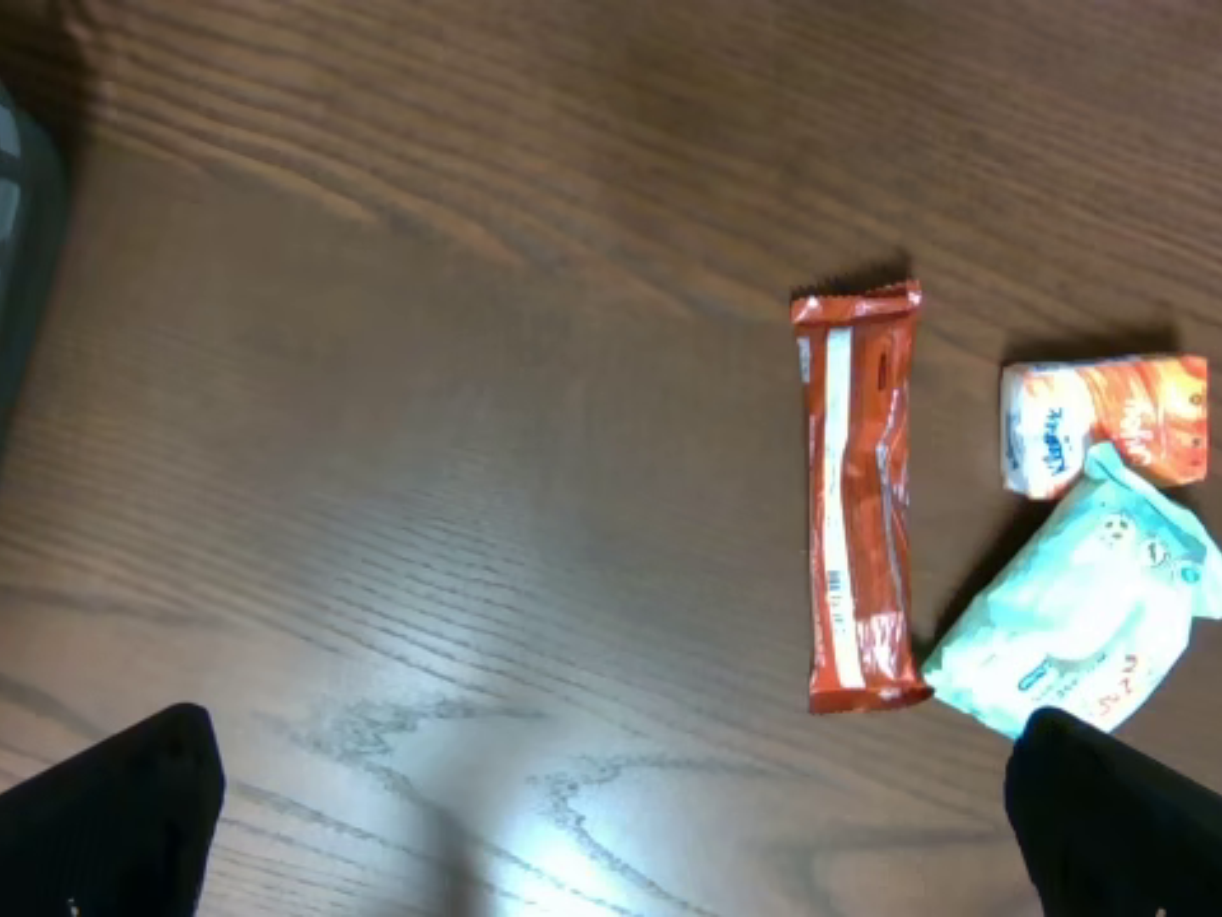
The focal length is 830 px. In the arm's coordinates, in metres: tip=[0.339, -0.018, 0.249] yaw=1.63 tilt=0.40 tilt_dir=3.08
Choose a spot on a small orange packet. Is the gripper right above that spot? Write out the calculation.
Small orange packet: at (1129, 403)
Spot straight below the gripper: (576, 501)
Offset right in the picture ≈ 0.218 m
Offset up in the picture ≈ 0.045 m
Picture right, in the arm's axes = (cos(yaw), sin(yaw)) = (cos(1.63), sin(1.63)) = (-0.059, 0.998)
Picture up, in the arm's axes = (-sin(yaw), cos(yaw)) = (-0.998, -0.059)
Move = offset right · picture right + offset up · picture up = 0.218 · (-0.059, 0.998) + 0.045 · (-0.998, -0.059) = (-0.058, 0.215) m
Target = tip + move = (0.339, -0.018) + (-0.058, 0.215) = (0.281, 0.197) m
Length of the move = √((-0.058)² + 0.215²) = 0.223 m
Lined up (within 0.02 m)? 0.223 ≥ 0.02, so no
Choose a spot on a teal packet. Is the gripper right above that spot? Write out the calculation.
Teal packet: at (1067, 640)
Spot straight below the gripper: (576, 501)
Offset right in the picture ≈ 0.195 m
Offset up in the picture ≈ -0.050 m
Picture right, in the arm's axes = (cos(yaw), sin(yaw)) = (cos(1.63), sin(1.63)) = (-0.059, 0.998)
Picture up, in the arm's axes = (-sin(yaw), cos(yaw)) = (-0.998, -0.059)
Move = offset right · picture right + offset up · picture up = 0.195 · (-0.059, 0.998) + (-0.050) · (-0.998, -0.059) = (0.038, 0.198) m
Target = tip + move = (0.339, -0.018) + (0.038, 0.198) = (0.377, 0.180) m
Length of the move = √(0.038² + 0.198²) = 0.202 m
Lined up (within 0.02 m)? 0.202 ≥ 0.02, so no
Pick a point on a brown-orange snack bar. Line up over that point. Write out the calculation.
Brown-orange snack bar: at (856, 329)
Spot straight below the gripper: (576, 501)
Offset right in the picture ≈ 0.113 m
Offset up in the picture ≈ 0.073 m
Picture right, in the arm's axes = (cos(yaw), sin(yaw)) = (cos(1.63), sin(1.63)) = (-0.059, 0.998)
Picture up, in the arm's axes = (-sin(yaw), cos(yaw)) = (-0.998, -0.059)
Move = offset right · picture right + offset up · picture up = 0.113 · (-0.059, 0.998) + 0.073 · (-0.998, -0.059) = (-0.080, 0.108) m
Target = tip + move = (0.339, -0.018) + (-0.080, 0.108) = (0.259, 0.090) m
Length of the move = √((-0.080)² + 0.108²) = 0.134 m
Lined up to begin with (within 0.02 m)? 0.134 ≥ 0.02, so no
